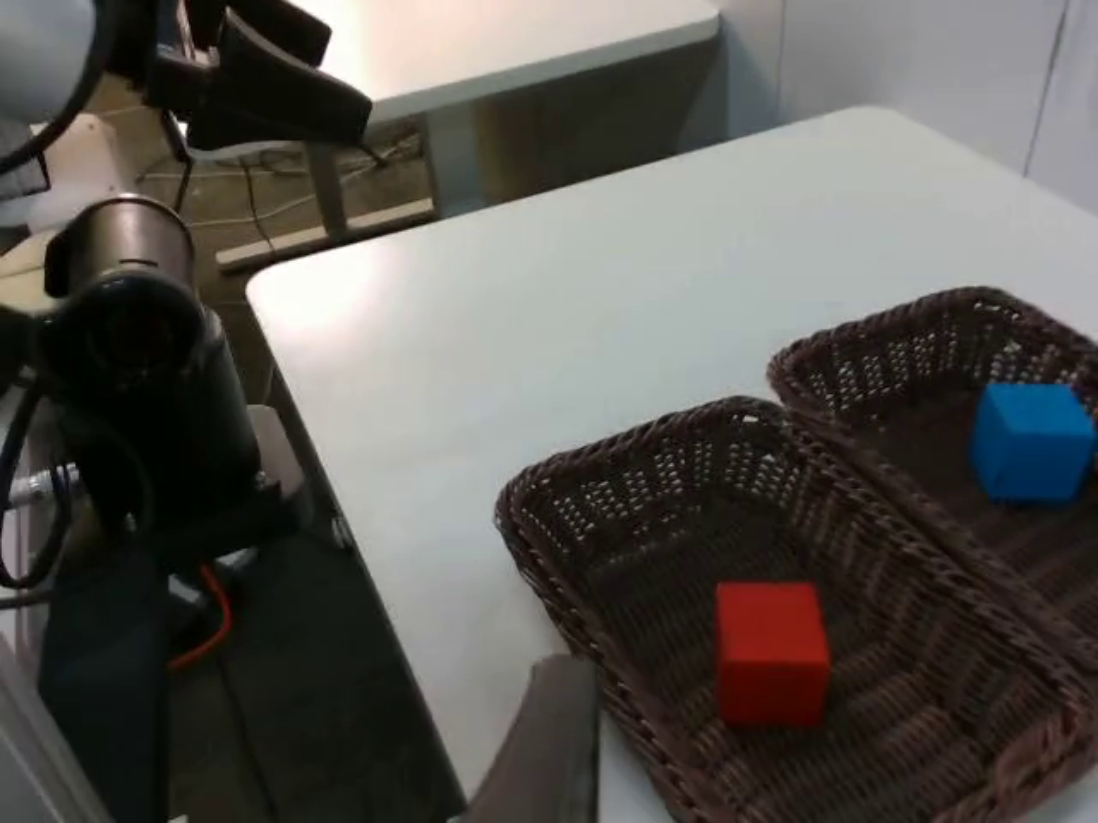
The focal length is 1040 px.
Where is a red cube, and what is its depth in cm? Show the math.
Pixel: (772, 638)
Opposite edges: (772, 583), (772, 724)
Size in the image = 724 − 583 = 141 px
True size ≈ 6.8 cm
Distance = focal length × true size ÷ size in the image = 1040 × 6.8 ÷ 141 = 50.2 cm
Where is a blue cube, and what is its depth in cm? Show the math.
Pixel: (1035, 432)
Opposite edges: (1033, 384), (1033, 501)
Size in the image = 501 − 384 = 117 px
True size ≈ 6.9 cm
Distance = focal length × true size ÷ size in the image = 1040 × 6.9 ÷ 117 = 61.3 cm
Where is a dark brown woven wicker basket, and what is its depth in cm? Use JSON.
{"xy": [958, 720], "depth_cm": 51.7}
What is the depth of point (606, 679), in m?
0.496
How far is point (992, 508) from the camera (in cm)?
62.3
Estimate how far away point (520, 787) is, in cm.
8.6
